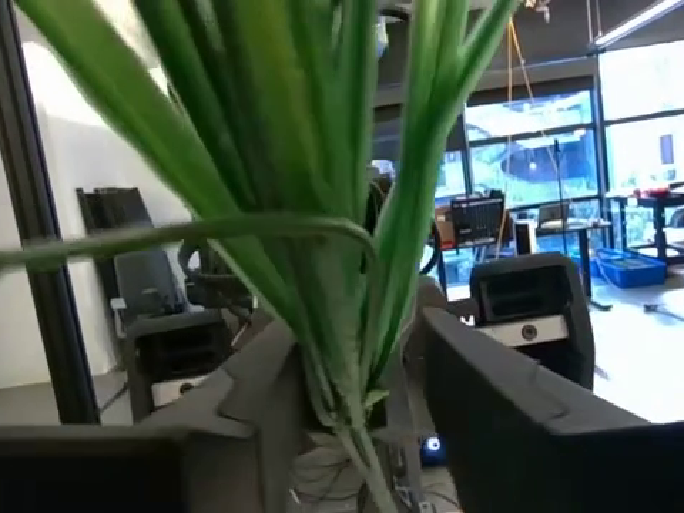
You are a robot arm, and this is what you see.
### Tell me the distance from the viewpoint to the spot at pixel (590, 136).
497.3 cm

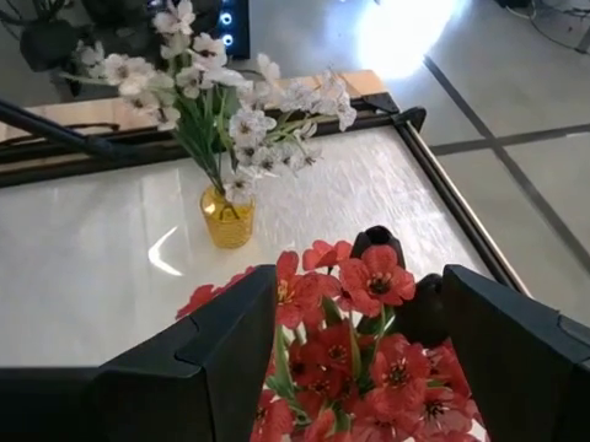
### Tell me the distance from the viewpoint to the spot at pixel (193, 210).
63.9 cm

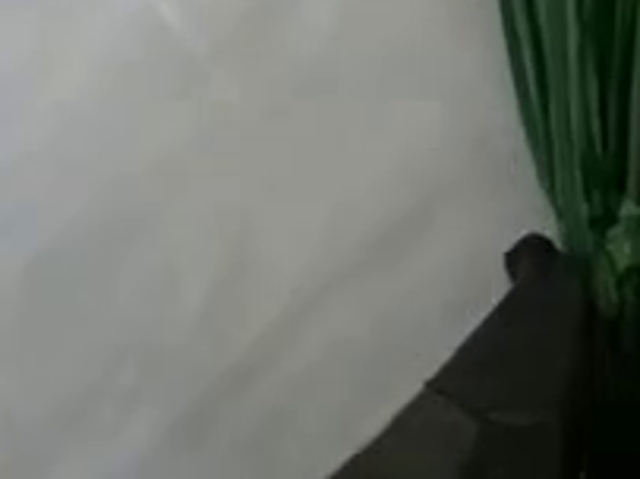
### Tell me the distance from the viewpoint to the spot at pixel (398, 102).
11.7 cm

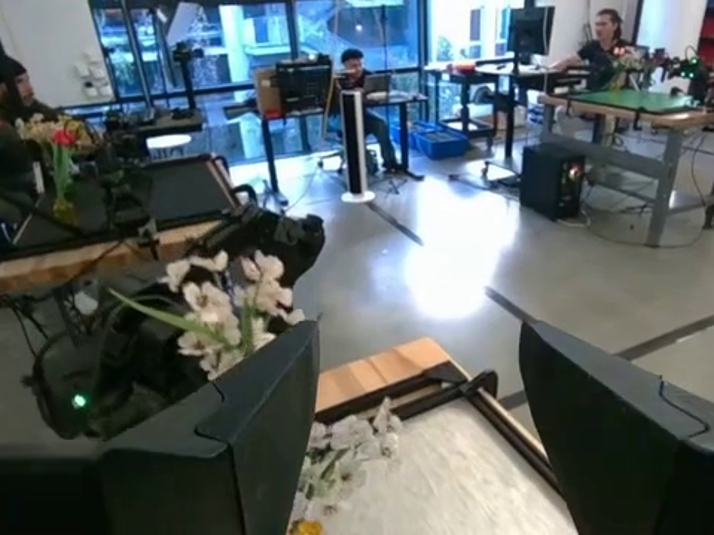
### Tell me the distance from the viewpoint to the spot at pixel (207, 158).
258.6 cm

